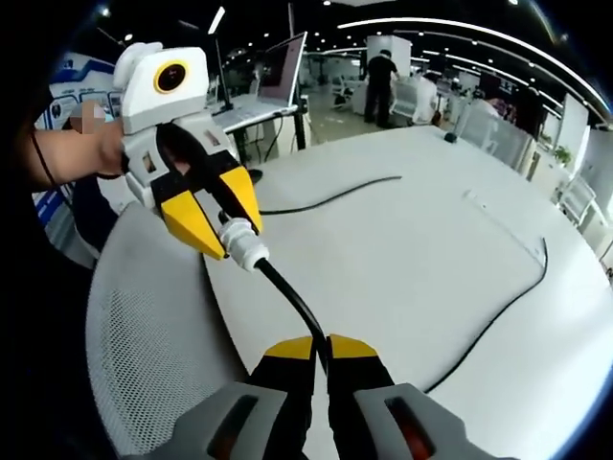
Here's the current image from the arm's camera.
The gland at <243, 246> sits 10.5 cm from the camera.
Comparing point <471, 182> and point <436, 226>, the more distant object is point <471, 182>.
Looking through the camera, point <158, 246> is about 25.5 cm away.
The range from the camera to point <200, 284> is 29.9 cm.
